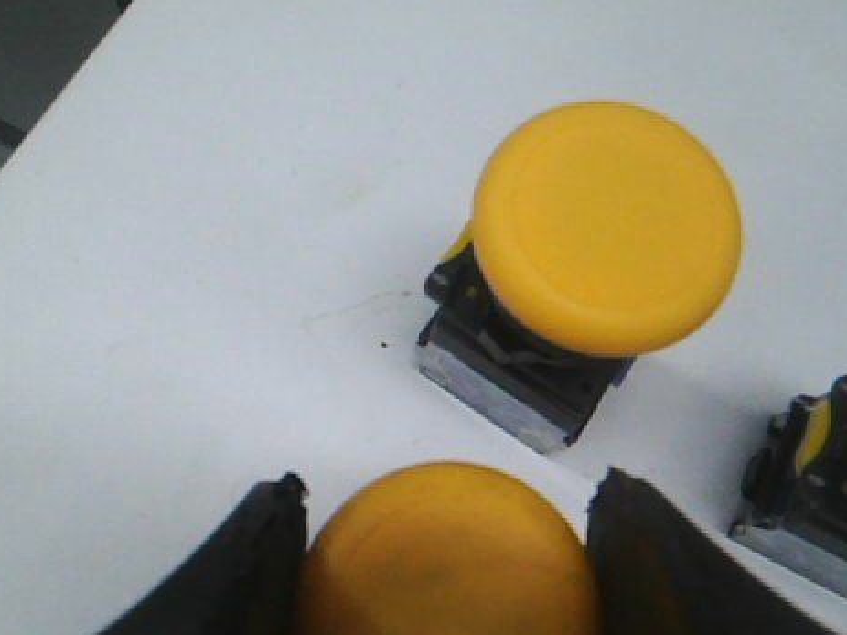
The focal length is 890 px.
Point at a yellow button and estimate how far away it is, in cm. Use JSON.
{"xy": [604, 226], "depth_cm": 12.5}
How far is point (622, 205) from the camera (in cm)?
12.7
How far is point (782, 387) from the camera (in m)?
0.20
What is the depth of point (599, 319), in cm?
12.1
